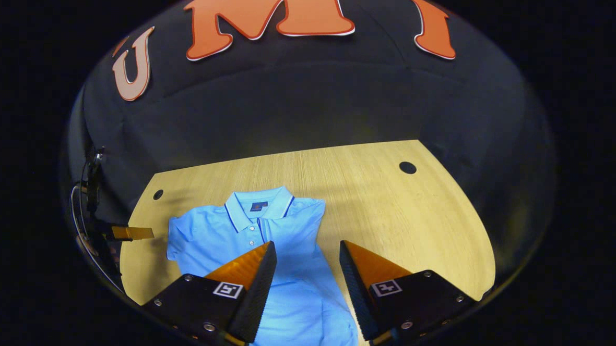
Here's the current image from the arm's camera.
Of the two, point (360, 130) and point (353, 193), the one nearest the camera is point (353, 193).
Comparing point (186, 218) and point (229, 144), the smaller distance from the camera belongs to point (186, 218).
From the look of it, point (179, 200) is 39 cm from the camera.
Relative to the camera, point (196, 66) sits at a depth of 23 cm.
